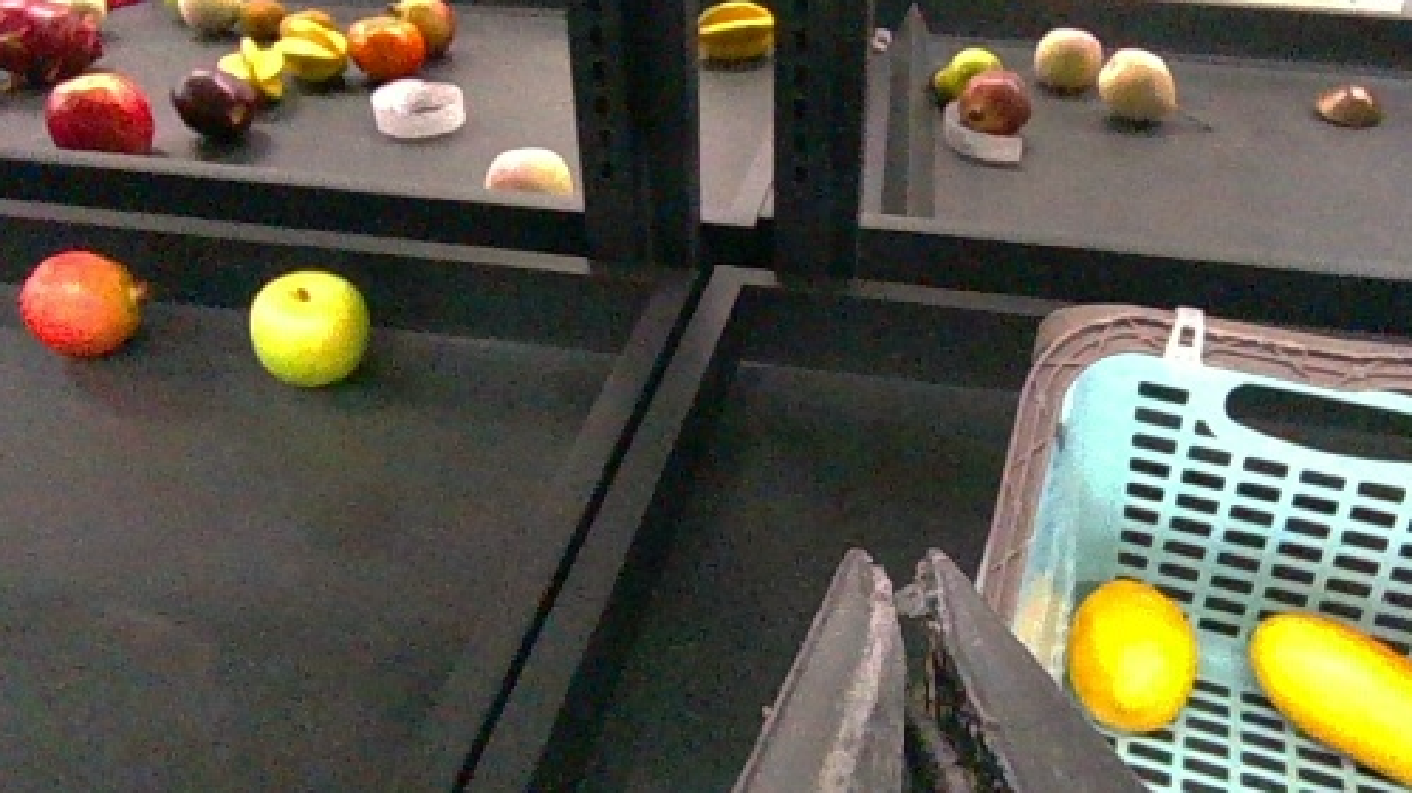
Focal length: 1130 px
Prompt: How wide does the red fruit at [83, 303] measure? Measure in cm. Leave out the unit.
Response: 8.7

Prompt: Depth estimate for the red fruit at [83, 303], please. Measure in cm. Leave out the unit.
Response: 84.2

